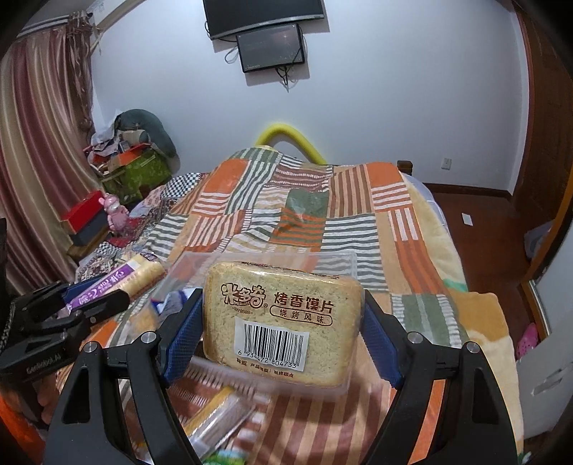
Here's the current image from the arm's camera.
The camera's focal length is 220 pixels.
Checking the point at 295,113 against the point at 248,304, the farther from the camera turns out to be the point at 295,113.
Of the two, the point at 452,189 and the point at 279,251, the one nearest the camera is the point at 279,251.
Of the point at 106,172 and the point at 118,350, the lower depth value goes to the point at 118,350.
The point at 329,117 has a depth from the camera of 126 cm.
